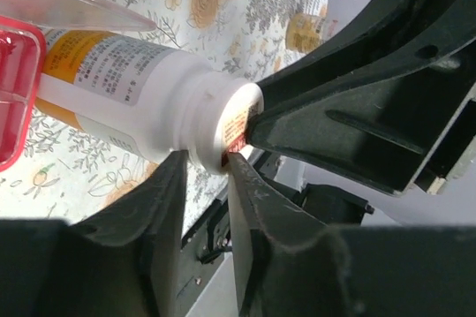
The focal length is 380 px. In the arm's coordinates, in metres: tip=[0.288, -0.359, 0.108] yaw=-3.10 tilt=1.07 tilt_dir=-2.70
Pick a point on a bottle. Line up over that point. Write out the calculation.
Bottle: at (139, 93)
Where the gripper would land: (41, 97)
Gap right in the image ≈ -0.005 m (as if seen from straight overhead; perspective puts the point's pixel right of the landing spot)
Gap up in the image ≈ 0.024 m
Image right, in the arm's axes = (cos(yaw), sin(yaw)) = (cos(-3.10), sin(-3.10)) = (-0.999, -0.042)
Image up, in the arm's axes = (-sin(yaw), cos(yaw)) = (0.042, -0.999)
Move = gap right · image right + gap up · image up = -0.005 · (-0.999, -0.042) + 0.024 · (0.042, -0.999) = (0.006, -0.024) m
Target = tip + move = (0.288, -0.359) + (0.006, -0.024) = (0.294, -0.383) m
Distance to move = √(0.006² + (-0.024)²) = 0.025 m
Already lined up (within 0.02 m)? 0.025 ≥ 0.02, so no
